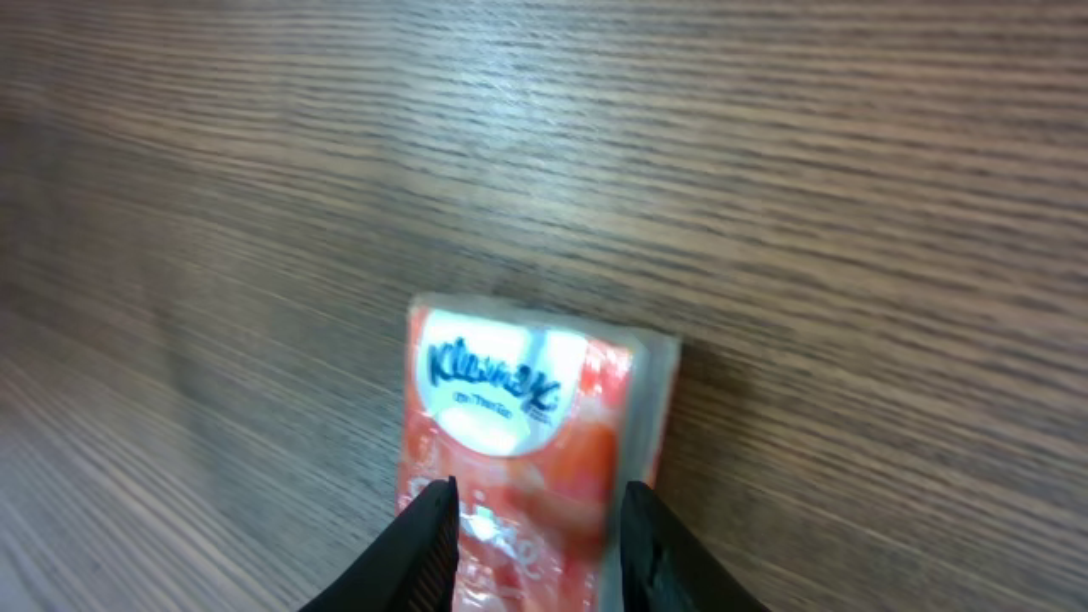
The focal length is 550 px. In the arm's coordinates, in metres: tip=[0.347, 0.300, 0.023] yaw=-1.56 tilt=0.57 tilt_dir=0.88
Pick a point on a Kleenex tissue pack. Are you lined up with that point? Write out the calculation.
Kleenex tissue pack: at (531, 400)
Where the gripper would land: (548, 497)
Gap right in the image ≈ -0.004 m
Gap up in the image ≈ 0.017 m
Image right, in the arm's axes = (cos(yaw), sin(yaw)) = (cos(-1.56), sin(-1.56)) = (0.011, -1.000)
Image up, in the arm's axes = (-sin(yaw), cos(yaw)) = (1.000, 0.011)
Move = gap right * image right + gap up * image up = -0.004 * (0.011, -1.000) + 0.017 * (1.000, 0.011) = (0.017, 0.004) m
Target = tip + move = (0.347, 0.300) + (0.017, 0.004) = (0.364, 0.304) m
Length of the move = sqrt(0.017^2 + 0.004^2) = 0.017 m
Lined up (within 0.02 m)? 0.017 < 0.02, so yes
